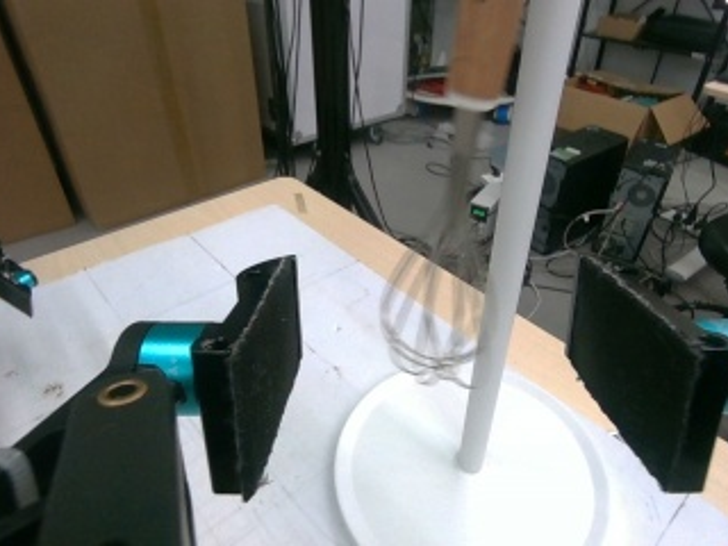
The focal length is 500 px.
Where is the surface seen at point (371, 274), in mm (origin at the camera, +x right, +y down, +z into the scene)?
(10, 1, 582)

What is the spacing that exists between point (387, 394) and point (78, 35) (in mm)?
1697

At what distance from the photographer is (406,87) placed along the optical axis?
258.9 centimetres

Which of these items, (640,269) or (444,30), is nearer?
(640,269)

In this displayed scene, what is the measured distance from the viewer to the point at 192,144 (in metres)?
1.960

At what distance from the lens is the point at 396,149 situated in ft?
8.167

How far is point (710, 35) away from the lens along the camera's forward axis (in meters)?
2.101

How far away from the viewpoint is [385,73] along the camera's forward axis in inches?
97.14

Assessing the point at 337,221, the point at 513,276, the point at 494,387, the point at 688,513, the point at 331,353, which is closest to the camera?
the point at 513,276

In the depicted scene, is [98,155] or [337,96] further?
[98,155]

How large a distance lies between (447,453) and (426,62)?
2865 mm

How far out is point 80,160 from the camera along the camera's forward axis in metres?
1.723

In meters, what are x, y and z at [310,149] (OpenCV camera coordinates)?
(-0.252, -0.590, 2.364)

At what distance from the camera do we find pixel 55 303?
0.546 m

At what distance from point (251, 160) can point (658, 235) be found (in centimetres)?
165.2

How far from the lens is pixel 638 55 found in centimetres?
254.1

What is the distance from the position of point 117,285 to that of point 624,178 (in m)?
1.468
